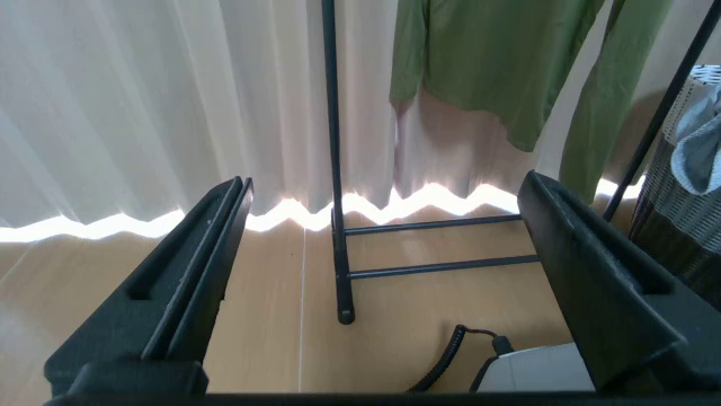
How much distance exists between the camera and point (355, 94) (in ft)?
3.158

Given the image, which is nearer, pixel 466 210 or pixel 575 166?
pixel 575 166

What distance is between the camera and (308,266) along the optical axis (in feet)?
3.367

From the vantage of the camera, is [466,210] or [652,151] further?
[466,210]

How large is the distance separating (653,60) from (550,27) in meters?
0.530

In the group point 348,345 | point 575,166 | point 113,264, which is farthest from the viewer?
point 113,264

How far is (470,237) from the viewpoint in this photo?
1.078 metres

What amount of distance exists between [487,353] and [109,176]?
43.44 inches

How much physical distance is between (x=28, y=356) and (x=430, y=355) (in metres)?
0.923

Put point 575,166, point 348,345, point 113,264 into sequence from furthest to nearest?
point 113,264 → point 348,345 → point 575,166

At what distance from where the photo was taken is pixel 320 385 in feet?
2.535

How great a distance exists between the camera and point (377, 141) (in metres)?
1.027

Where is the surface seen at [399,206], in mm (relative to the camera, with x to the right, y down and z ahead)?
(135, 16, 1167)

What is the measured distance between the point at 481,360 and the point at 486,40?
66.5 centimetres

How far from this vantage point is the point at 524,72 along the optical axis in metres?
0.674

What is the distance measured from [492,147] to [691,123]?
43.0cm

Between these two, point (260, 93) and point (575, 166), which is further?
point (260, 93)

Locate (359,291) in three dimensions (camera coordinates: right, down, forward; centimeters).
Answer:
(0.9, 23.3, 95.5)

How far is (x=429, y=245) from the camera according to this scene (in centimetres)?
106.1

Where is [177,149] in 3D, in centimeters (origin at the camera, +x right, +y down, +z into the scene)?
(-49.0, -14.3, 100.7)

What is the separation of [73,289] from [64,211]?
27.2cm

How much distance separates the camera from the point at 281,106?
37.48 inches

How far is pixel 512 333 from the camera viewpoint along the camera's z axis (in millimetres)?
850
